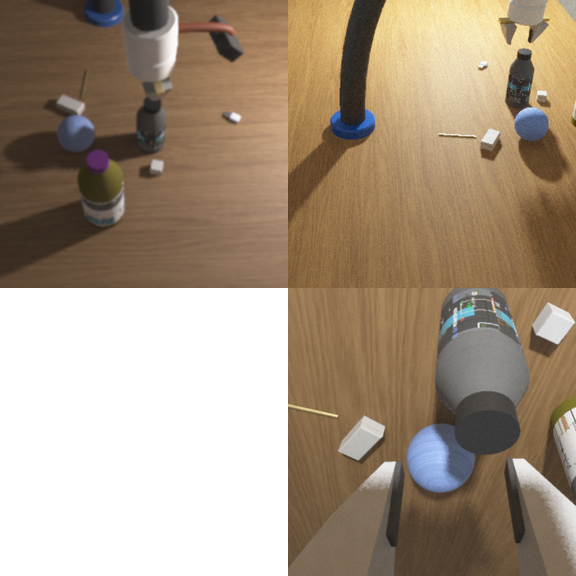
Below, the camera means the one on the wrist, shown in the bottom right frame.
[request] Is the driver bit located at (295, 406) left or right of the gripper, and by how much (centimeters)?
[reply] Maybe 15 cm to the left.
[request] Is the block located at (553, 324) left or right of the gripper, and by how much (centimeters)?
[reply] Maybe 7 cm to the right.
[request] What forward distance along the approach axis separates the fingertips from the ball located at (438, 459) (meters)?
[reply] 0.08 m along the approach axis.
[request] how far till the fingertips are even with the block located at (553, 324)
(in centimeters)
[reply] Around 12 cm forward.
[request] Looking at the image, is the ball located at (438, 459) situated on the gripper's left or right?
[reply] Left, judging by the image.
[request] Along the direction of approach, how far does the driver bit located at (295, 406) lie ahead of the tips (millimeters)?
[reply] About 138 mm, forward only.
